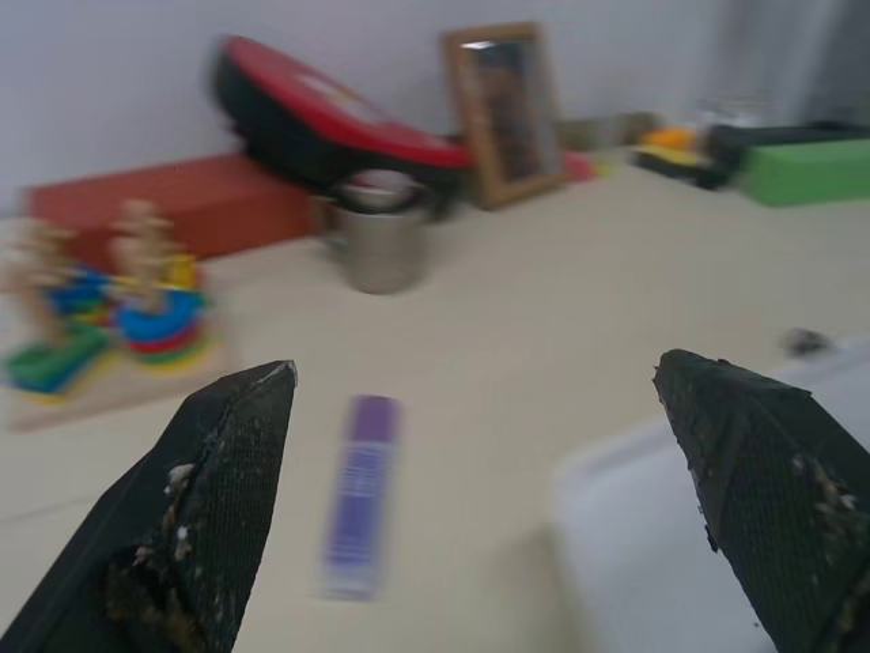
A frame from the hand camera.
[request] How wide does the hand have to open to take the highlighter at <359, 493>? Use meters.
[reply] About 0.027m.
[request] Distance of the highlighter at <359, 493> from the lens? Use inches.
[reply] About 11.1in.
